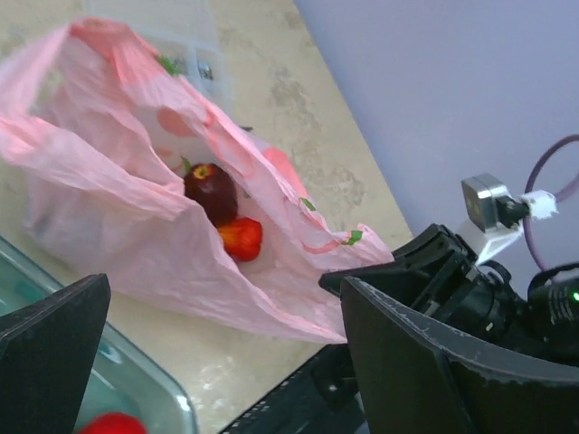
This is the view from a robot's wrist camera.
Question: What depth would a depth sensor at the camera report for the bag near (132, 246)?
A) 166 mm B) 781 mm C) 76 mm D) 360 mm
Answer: D

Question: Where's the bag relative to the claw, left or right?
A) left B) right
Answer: A

